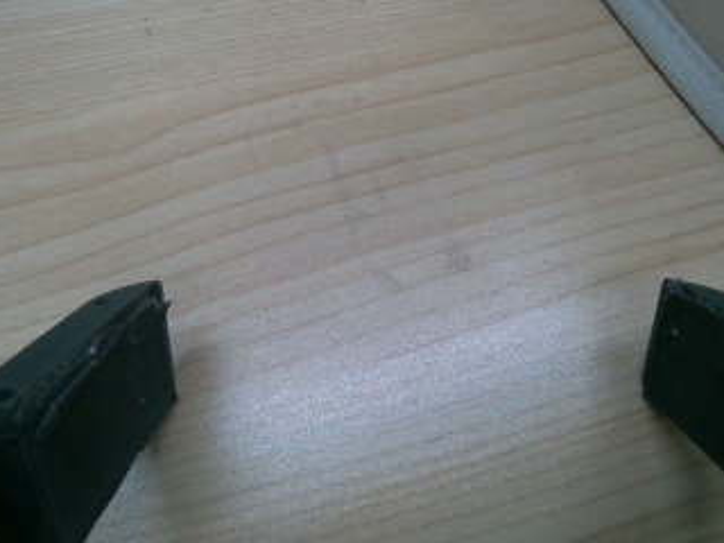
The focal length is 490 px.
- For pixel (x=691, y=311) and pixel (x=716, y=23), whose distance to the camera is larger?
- Pixel (x=716, y=23) is deeper.
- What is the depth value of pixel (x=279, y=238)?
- Maybe 11.6cm.
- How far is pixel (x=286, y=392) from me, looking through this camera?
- Roughly 10.1cm from the viewpoint.
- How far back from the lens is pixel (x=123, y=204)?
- 12.0cm or so.
